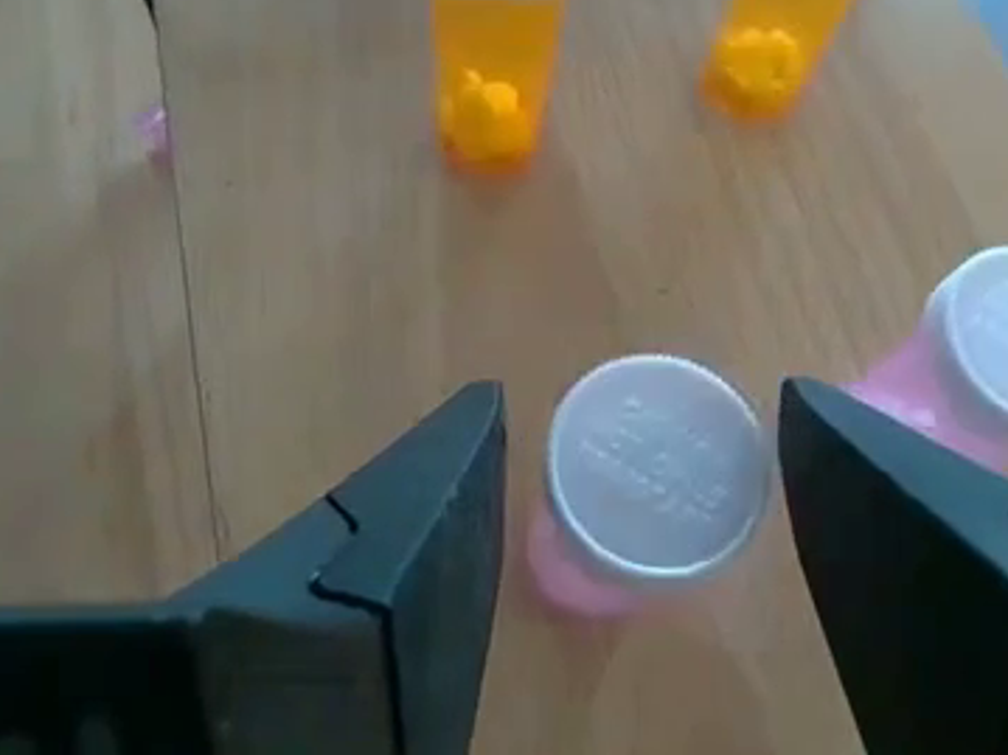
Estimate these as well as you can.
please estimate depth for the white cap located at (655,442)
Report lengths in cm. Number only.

10.4

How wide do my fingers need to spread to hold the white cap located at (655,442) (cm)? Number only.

2.5

